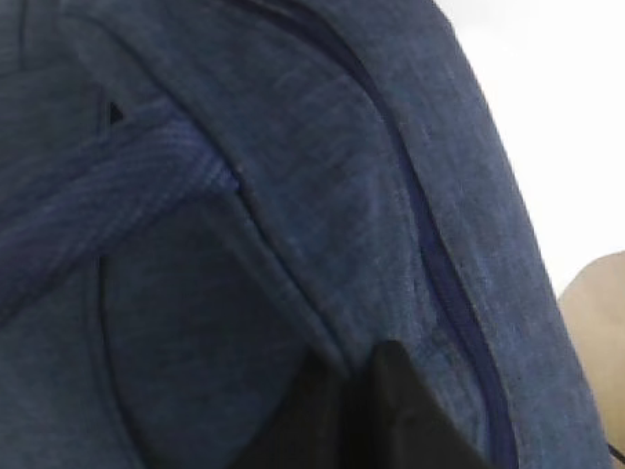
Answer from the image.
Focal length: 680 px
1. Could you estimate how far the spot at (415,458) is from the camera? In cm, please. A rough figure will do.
About 8 centimeters.
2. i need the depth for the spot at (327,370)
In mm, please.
Close to 104 millimeters.
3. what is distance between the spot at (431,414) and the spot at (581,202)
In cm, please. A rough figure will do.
About 45 centimeters, straight-line.
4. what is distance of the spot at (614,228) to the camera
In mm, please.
Its depth is about 501 millimeters.
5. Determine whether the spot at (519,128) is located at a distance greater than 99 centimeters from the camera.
no
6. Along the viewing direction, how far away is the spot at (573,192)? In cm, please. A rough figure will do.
50 centimeters.
